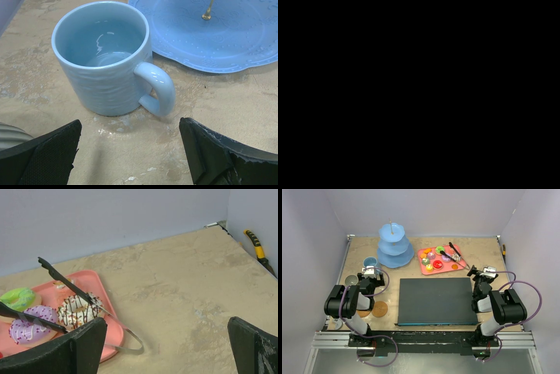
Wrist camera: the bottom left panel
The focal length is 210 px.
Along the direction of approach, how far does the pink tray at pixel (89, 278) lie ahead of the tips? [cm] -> It's 20.8 centimetres.
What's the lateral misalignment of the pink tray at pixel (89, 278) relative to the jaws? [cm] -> From here, 15.3 centimetres to the left.
